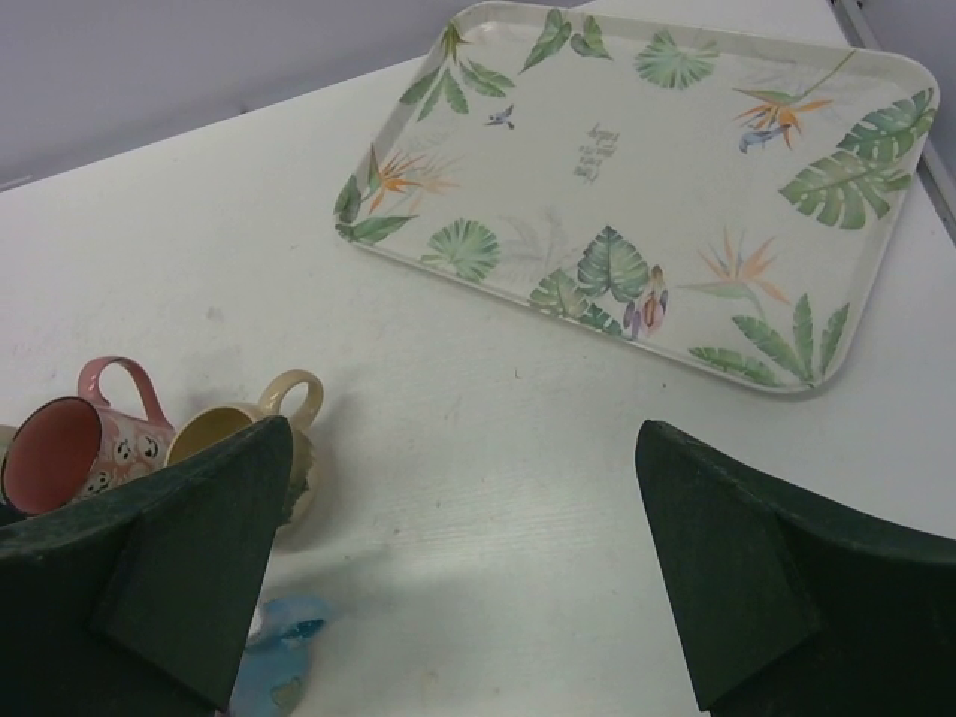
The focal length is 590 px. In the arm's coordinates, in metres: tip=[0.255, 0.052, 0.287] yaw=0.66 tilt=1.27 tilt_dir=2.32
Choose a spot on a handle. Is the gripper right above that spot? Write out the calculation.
Handle: at (87, 387)
Where the gripper would land: (583, 533)
Offset right in the image ~ -0.344 m
Offset up in the image ~ 0.101 m
Image right, in the arm's axes = (cos(yaw), sin(yaw)) = (cos(0.66), sin(0.66)) = (0.790, 0.613)
Image up, in the arm's axes = (-sin(yaw), cos(yaw)) = (-0.613, 0.790)
Move = offset right * image right + offset up * image up = -0.344 * (0.790, 0.613) + 0.101 * (-0.613, 0.790) = (-0.334, -0.131) m
Goal = tip + move = (0.255, 0.052) + (-0.334, -0.131) = (-0.079, -0.079) m
Length of the move = sqrt((-0.334)**2 + (-0.131)**2) = 0.359 m
Lined up (within 0.02 m)? 0.359 >= 0.02, so no
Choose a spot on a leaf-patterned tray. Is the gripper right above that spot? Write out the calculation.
Leaf-patterned tray: at (684, 193)
Where the gripper would land: (583, 533)
Offset right in the image ~ 0.100 m
Offset up in the image ~ 0.261 m
Image right, in the arm's axes = (cos(yaw), sin(yaw)) = (cos(0.66), sin(0.66)) = (0.790, 0.613)
Image up, in the arm's axes = (-sin(yaw), cos(yaw)) = (-0.613, 0.790)
Move = offset right * image right + offset up * image up = 0.100 * (0.790, 0.613) + 0.261 * (-0.613, 0.790) = (-0.081, 0.267) m
Goal = tip + move = (0.255, 0.052) + (-0.081, 0.267) = (0.174, 0.319) m
Length of the move = sqrt((-0.081)**2 + 0.267**2) = 0.279 m
Lined up (within 0.02 m)? 0.279 >= 0.02, so no
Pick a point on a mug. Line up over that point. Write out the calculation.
Mug: at (78, 448)
Where the gripper would land: (583, 533)
Offset right in the image ~ -0.385 m
Offset up in the image ~ 0.067 m
Image right, in the arm's axes = (cos(yaw), sin(yaw)) = (cos(0.66), sin(0.66)) = (0.790, 0.613)
Image up, in the arm's axes = (-sin(yaw), cos(yaw)) = (-0.613, 0.790)
Move = offset right * image right + offset up * image up = -0.385 * (0.790, 0.613) + 0.067 * (-0.613, 0.790) = (-0.345, -0.183) m
Goal = tip + move = (0.255, 0.052) + (-0.345, -0.183) = (-0.090, -0.131) m
Length of the move = sqrt((-0.345)**2 + (-0.183)**2) = 0.391 m
Lined up to begin with (within 0.02 m)? 0.391 >= 0.02, so no
